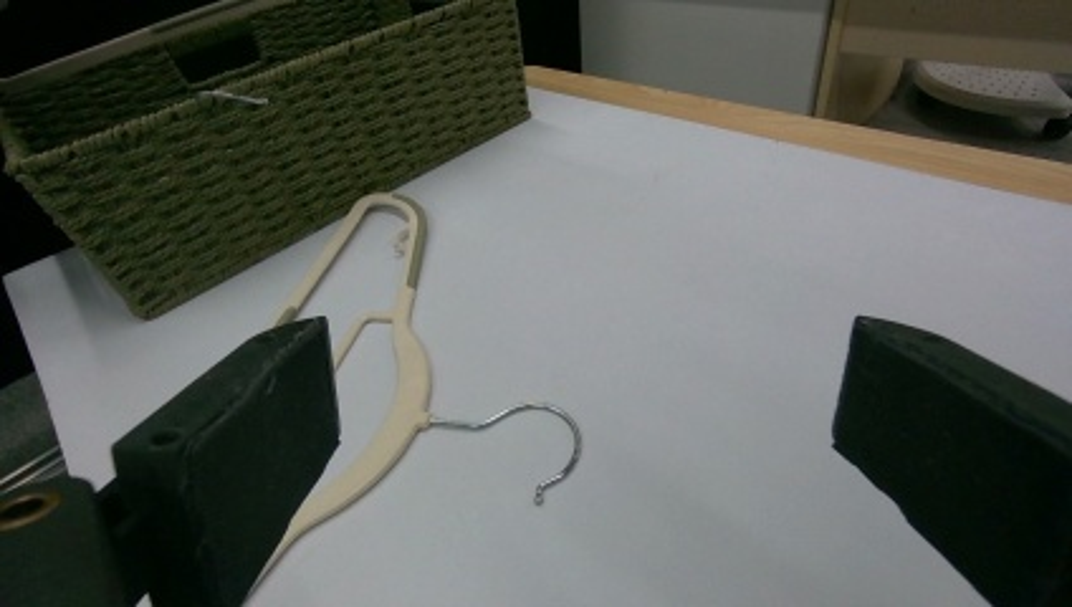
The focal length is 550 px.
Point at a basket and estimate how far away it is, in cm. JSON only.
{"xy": [195, 178], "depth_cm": 36.1}
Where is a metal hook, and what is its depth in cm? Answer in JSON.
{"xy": [451, 423], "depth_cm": 27.0}
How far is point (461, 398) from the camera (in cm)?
28.3
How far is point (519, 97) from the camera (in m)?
0.521
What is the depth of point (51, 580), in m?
0.046
